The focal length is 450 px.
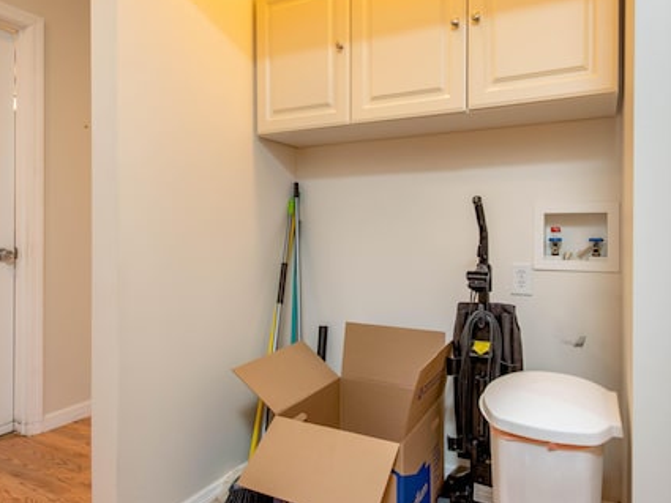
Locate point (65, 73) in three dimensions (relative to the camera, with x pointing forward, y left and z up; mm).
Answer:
(2685, 1521, 1020)

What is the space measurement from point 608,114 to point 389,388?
1.37m

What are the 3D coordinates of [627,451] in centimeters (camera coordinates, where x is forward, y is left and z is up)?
(119, -81, -55)

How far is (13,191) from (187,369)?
5.23ft

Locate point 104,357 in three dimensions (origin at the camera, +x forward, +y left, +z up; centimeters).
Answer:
(157, 75, -35)

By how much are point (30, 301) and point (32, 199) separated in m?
0.55

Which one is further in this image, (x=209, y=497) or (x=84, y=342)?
(x=84, y=342)

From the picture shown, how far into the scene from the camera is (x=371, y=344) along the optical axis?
1919mm

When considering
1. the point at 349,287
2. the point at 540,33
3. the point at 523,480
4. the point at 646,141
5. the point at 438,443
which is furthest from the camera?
the point at 349,287

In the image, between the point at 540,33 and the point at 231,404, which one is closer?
the point at 540,33

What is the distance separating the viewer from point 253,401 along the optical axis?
2.13 m

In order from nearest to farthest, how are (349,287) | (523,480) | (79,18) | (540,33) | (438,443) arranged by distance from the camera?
(523,480) → (540,33) → (438,443) → (349,287) → (79,18)

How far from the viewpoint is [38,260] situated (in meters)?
2.59

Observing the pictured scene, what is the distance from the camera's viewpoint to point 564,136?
1722 millimetres

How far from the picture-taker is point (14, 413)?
8.69ft

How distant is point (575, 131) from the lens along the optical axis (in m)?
1.70

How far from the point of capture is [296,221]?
7.55ft

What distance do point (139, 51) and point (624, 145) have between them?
1622mm

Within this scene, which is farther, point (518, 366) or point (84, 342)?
point (84, 342)

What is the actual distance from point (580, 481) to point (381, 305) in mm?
1164

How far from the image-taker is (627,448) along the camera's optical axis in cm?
119

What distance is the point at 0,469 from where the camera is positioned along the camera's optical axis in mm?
2230

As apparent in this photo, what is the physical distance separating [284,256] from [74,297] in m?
1.39
